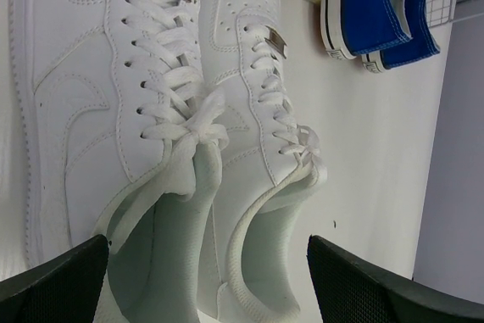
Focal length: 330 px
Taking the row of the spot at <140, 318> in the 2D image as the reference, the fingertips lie above it.
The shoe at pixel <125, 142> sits 0.057 m from the gripper's fingertips.
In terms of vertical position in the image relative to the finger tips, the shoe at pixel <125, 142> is further up.
